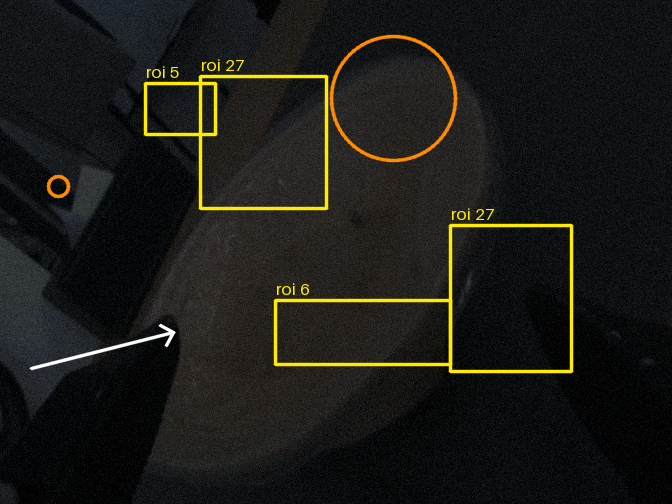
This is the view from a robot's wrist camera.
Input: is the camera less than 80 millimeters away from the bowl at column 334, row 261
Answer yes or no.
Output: no
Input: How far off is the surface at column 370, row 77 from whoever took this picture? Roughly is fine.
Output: Approximately 176 millimeters.
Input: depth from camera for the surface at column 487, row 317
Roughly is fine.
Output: Roughly 168 millimeters from the viewpoint.
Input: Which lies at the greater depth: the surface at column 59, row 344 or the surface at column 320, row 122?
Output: the surface at column 59, row 344
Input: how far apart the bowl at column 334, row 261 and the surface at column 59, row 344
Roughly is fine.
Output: Roughly 543 millimeters in a straight line.
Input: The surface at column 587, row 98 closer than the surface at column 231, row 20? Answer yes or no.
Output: yes
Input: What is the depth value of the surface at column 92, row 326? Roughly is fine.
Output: Close to 524 millimeters.
